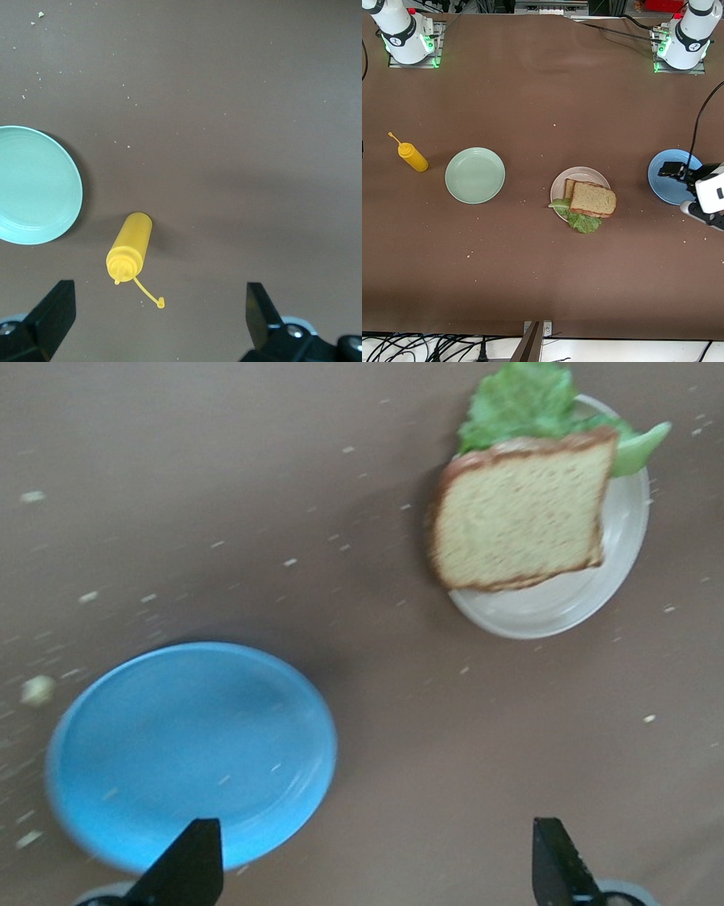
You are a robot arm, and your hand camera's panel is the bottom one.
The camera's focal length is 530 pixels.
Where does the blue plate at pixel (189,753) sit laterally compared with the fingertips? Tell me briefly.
Probably 6.5 inches to the left.

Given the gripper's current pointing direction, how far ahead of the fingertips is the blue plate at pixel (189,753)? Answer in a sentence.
The blue plate at pixel (189,753) is 9.5 inches ahead.

